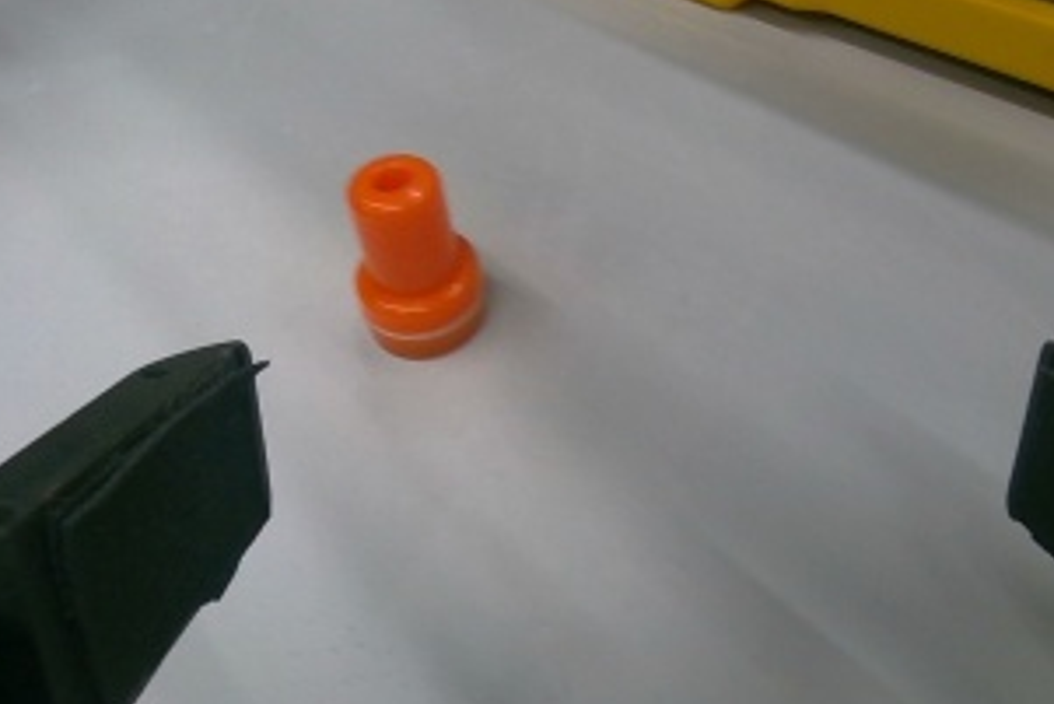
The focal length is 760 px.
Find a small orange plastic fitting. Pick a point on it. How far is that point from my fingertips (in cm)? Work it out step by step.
Where the fingertips would meet: at (633, 390), depth ≈ 11.2 cm
Small orange plastic fitting: at (421, 267), depth ≈ 14.6 cm
Ahead = object depth − fingertip depth = 14.6 − 11.2 = 3.4 cm
Right of the fingertips ≈ -3.8 cm
Down from the fingertips ≈ -2.2 cm
Total distance = √(ahead² + right² + down²) = √(3.4² + (-3.8)² + (-2.2)²) = 5.6 cm
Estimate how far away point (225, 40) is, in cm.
24.8
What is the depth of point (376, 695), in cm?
11.8
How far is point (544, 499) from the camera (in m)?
0.14
